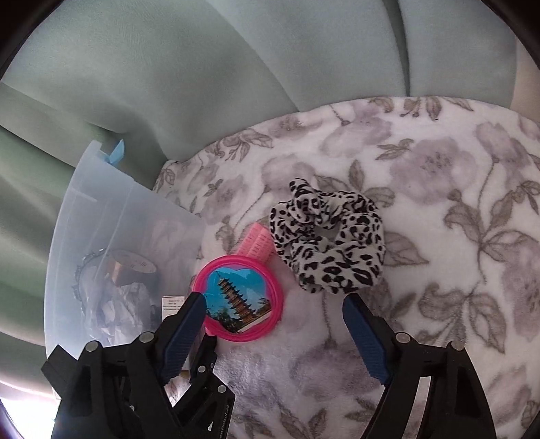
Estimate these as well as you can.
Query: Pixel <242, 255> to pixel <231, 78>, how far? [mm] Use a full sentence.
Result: Pixel <242, 255> and pixel <231, 78> are 170 mm apart.
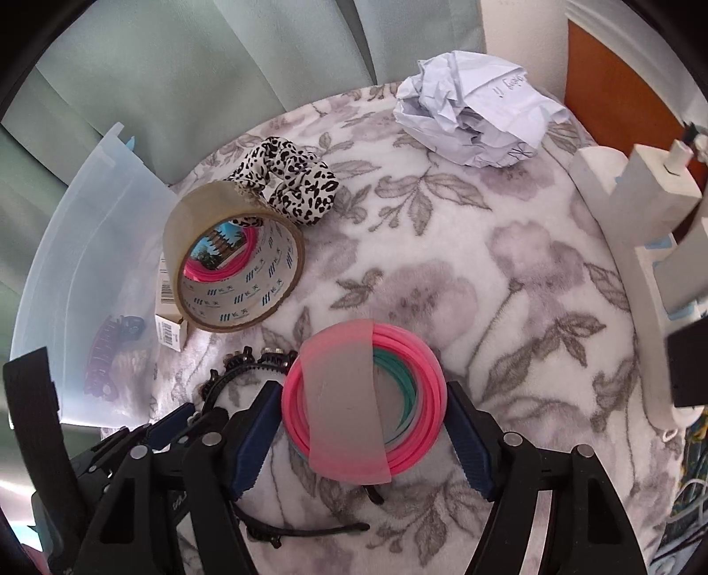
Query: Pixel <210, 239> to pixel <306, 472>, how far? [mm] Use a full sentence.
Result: Pixel <210, 239> and pixel <306, 472> are 188 mm apart.
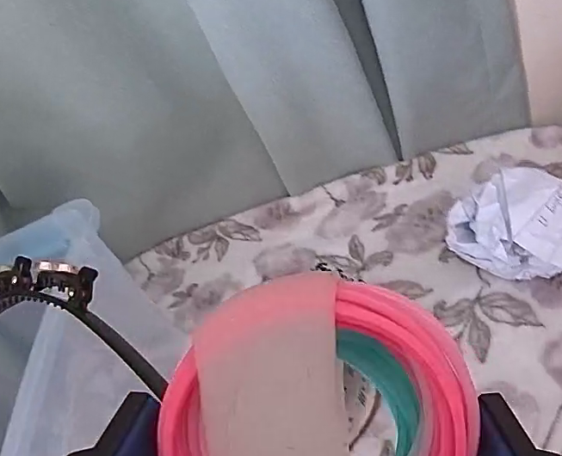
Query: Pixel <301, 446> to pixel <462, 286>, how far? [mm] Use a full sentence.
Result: Pixel <301, 446> and pixel <462, 286> are 318 mm apart.
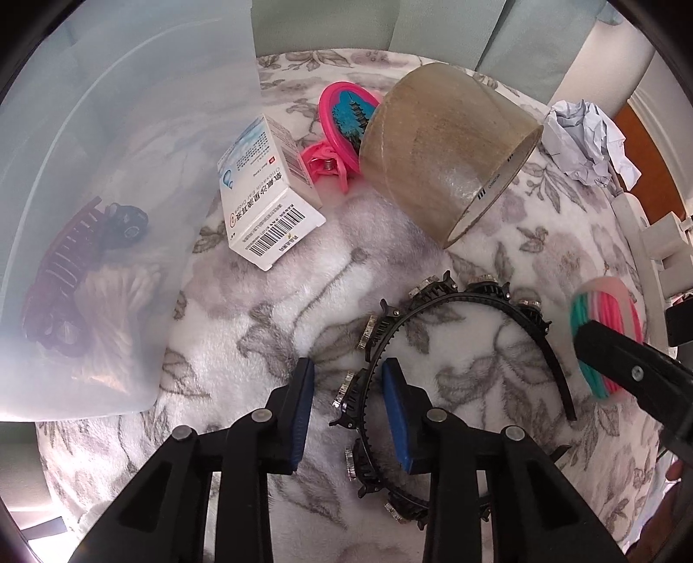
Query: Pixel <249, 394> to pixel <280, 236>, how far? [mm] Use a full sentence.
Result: Pixel <249, 394> and pixel <280, 236> are 85 mm apart.
